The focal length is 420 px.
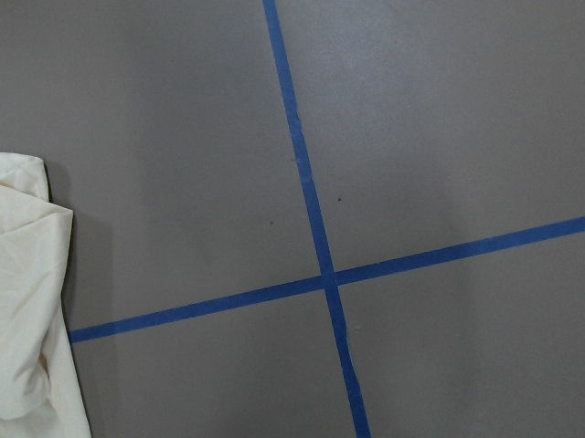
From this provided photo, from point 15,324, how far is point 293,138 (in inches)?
10.31

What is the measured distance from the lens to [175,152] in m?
0.343

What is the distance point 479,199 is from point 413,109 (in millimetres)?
82

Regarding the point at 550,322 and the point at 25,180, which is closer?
the point at 550,322

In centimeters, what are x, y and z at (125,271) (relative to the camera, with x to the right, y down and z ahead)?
(-13.4, 4.3, 33.6)

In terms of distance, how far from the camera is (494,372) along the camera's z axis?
28.8cm

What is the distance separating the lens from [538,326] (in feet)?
0.943

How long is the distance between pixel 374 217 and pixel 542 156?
126 millimetres

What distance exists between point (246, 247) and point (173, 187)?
78mm

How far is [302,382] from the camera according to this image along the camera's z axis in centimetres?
30.5

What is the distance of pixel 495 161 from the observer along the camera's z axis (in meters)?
0.305

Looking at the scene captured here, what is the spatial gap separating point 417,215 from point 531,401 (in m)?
0.145

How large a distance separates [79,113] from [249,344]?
242mm

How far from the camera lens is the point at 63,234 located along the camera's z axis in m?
0.329

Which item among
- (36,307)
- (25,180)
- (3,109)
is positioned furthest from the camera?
(3,109)

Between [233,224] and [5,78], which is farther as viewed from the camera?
[5,78]

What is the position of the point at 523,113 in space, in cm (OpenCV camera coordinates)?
(16.7, -7.6, 30.6)

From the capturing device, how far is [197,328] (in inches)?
12.67

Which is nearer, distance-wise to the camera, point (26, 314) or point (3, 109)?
point (26, 314)

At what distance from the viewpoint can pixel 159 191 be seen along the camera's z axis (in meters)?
0.341

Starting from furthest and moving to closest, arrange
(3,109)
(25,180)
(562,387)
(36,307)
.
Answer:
(3,109), (25,180), (36,307), (562,387)

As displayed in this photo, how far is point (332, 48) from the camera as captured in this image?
13.17 inches

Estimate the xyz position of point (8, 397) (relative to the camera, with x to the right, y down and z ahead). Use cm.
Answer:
(-20.2, 12.8, 29.8)
